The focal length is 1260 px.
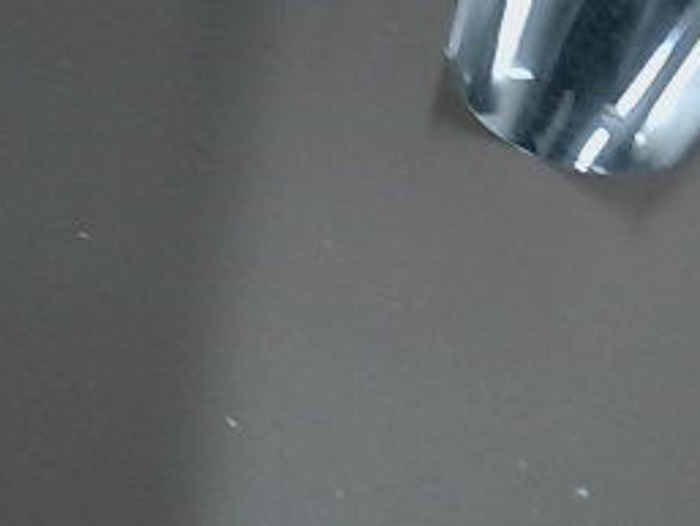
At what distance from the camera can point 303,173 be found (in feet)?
1.17

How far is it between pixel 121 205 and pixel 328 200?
0.06m

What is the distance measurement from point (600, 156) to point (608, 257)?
1.29 inches

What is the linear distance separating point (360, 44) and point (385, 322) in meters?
0.08

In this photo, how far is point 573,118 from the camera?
1.110ft

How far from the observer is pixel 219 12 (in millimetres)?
354

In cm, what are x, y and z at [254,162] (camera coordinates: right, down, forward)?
(-2.7, -2.9, 35.6)

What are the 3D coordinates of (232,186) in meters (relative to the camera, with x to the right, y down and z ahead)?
(-0.033, -0.022, 0.357)

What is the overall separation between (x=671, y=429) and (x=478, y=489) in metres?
0.06

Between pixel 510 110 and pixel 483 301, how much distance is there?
0.06m

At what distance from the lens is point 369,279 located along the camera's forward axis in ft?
1.18

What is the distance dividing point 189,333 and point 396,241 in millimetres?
65

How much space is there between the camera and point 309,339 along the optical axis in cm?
36.0

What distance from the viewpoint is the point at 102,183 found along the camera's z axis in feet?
1.17

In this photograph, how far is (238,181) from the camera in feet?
1.17

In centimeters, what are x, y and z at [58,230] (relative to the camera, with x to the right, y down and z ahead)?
(-8.2, -0.9, 35.9)

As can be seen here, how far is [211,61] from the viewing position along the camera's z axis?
35.5 cm

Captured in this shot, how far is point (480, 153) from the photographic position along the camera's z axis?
35.5 centimetres
